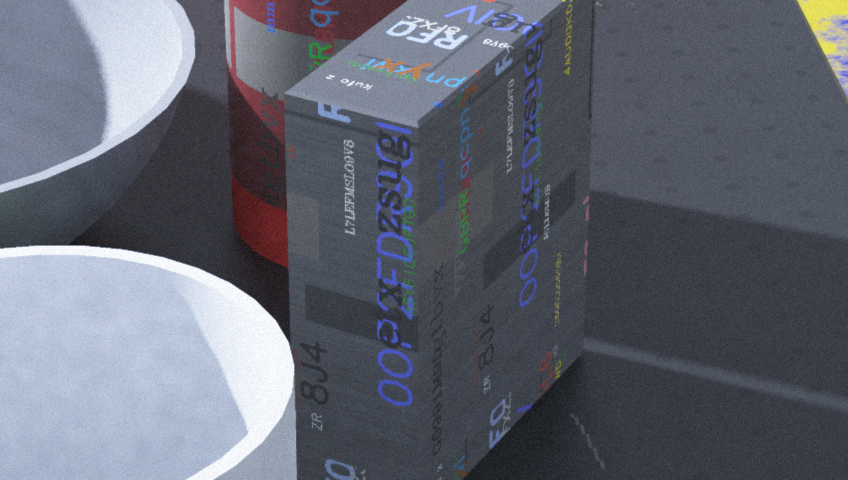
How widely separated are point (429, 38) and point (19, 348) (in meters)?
0.103

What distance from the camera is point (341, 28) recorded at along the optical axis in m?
0.594

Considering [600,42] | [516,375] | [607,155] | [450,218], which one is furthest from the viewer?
[600,42]

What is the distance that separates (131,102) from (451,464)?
0.482 ft

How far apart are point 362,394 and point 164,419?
0.187ft

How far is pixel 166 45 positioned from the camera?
2.091 ft

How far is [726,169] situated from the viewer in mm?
672

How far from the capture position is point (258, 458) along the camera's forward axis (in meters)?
0.424

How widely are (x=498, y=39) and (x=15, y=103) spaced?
186 mm

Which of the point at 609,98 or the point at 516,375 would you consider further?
the point at 609,98

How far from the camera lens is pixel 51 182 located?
1.868 feet

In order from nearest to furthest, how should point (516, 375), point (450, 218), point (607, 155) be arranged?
point (450, 218) < point (516, 375) < point (607, 155)

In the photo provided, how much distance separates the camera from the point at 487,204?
0.532 m

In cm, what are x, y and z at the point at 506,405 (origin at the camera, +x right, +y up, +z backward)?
(1.7, -3.4, -56.5)

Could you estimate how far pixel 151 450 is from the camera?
0.491 meters

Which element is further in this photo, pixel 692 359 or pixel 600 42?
pixel 600 42

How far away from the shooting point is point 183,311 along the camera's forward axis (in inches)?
18.58

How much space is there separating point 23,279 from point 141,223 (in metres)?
0.172

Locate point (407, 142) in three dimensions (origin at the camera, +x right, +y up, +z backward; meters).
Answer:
(-0.003, 0.018, -0.499)

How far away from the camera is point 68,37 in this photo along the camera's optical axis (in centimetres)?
67.0

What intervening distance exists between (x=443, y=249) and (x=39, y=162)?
0.566 ft

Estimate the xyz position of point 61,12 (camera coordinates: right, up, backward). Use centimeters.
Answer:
(-9.0, 5.6, -67.2)

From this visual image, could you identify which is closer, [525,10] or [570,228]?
[525,10]
